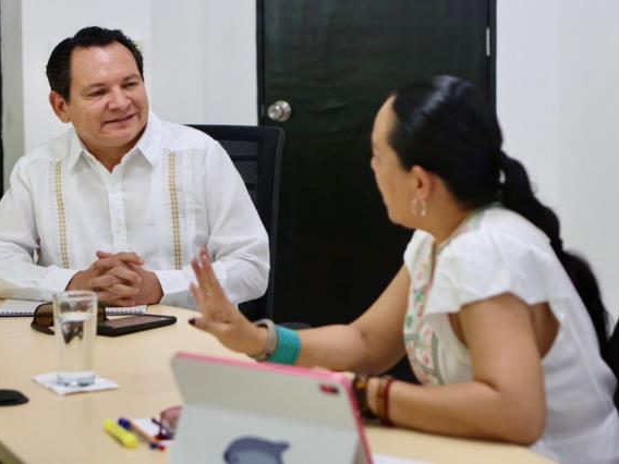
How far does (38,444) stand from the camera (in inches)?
43.6

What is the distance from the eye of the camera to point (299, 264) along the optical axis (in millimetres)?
3967

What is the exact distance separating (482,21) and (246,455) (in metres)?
3.18

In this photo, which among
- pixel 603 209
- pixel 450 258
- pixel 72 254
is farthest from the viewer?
pixel 603 209

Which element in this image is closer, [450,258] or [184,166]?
[450,258]

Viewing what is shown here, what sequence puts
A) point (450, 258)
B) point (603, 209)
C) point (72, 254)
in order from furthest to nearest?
1. point (603, 209)
2. point (72, 254)
3. point (450, 258)

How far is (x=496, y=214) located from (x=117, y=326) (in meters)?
0.80

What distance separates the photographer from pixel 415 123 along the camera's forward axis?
4.11 feet

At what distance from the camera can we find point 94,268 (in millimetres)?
2016

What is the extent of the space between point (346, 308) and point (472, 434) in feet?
9.33

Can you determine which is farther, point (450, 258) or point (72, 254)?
point (72, 254)

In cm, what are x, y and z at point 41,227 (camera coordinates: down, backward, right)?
(-1, -234, -70)

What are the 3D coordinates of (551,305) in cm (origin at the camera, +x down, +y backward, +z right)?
(10, -122, 33)

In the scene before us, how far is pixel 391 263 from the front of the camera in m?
3.88

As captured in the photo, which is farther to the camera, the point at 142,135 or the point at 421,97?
the point at 142,135

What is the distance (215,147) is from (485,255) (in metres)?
1.32

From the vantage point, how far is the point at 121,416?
1.21 m

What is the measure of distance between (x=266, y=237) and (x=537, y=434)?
130cm

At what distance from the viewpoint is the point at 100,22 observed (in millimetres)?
3722

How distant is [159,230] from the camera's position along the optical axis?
2.33 m

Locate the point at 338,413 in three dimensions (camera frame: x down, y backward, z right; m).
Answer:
(0.18, -0.87, 0.03)

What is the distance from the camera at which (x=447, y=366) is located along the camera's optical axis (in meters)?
1.28

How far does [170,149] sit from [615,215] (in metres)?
1.81
